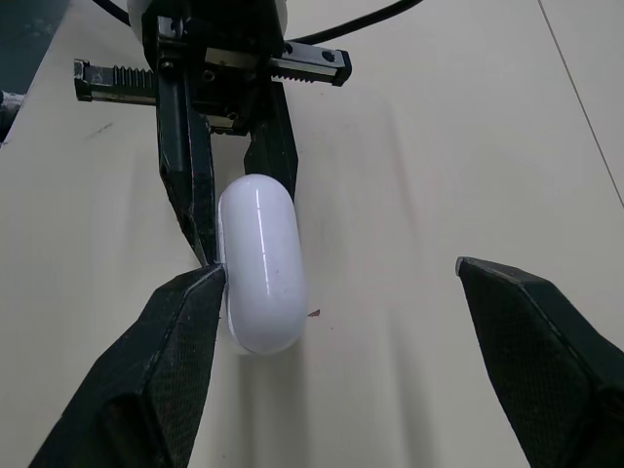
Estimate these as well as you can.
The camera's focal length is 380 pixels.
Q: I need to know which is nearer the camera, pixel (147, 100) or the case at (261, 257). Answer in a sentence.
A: I'd say the case at (261, 257).
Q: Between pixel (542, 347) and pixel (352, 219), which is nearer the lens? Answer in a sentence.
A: It's pixel (542, 347).
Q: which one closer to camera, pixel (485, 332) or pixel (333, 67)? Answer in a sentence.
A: Pixel (485, 332) is closest.
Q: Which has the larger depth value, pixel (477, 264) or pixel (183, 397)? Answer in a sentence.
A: Pixel (477, 264) is the more distant one.
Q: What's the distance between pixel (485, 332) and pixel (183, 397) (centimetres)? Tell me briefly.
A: Estimated: 6.8 centimeters.
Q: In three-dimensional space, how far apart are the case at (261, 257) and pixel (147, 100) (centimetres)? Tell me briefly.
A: Estimated: 8.5 centimeters.
